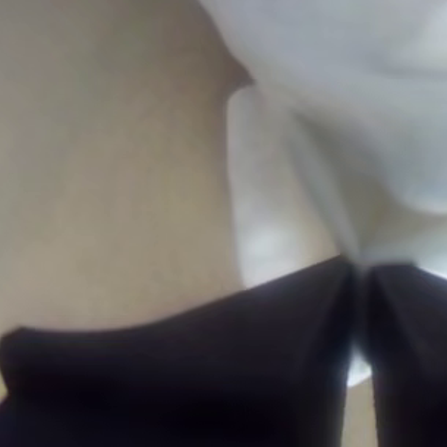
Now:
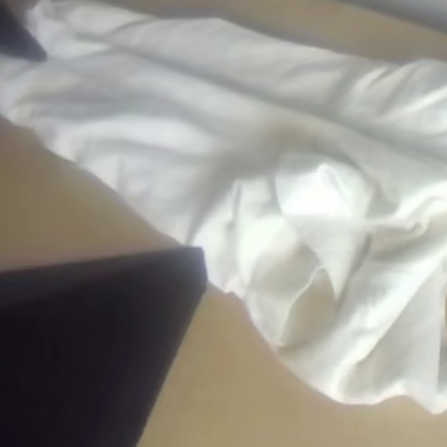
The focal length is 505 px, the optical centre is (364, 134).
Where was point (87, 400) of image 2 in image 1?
on the gripper
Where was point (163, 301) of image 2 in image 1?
on the gripper
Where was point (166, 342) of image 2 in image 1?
on the gripper
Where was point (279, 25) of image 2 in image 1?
out of view
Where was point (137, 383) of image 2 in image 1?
on the gripper
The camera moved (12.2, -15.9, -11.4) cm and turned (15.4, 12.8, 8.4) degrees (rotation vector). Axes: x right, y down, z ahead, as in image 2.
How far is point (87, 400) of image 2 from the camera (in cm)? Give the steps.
In image 1: it moves with the camera, so can't triangulate
Estimated depth ≈ 6.0 cm
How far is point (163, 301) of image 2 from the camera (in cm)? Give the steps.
In image 1: it moves with the camera, so can't triangulate
Estimated depth ≈ 8.6 cm
